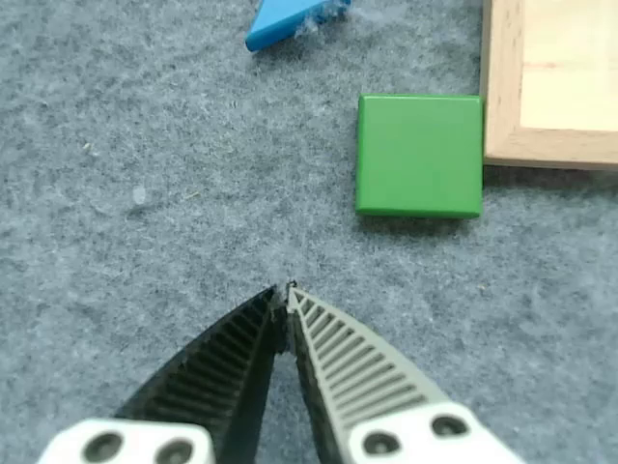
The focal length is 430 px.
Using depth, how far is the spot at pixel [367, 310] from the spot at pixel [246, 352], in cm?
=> around 4.4cm
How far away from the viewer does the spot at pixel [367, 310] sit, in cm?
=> around 13.2cm
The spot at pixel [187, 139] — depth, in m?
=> around 0.140m
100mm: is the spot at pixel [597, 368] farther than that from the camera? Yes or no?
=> yes
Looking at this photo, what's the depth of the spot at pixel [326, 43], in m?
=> around 0.138m
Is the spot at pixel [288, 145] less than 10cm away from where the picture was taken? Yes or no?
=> no
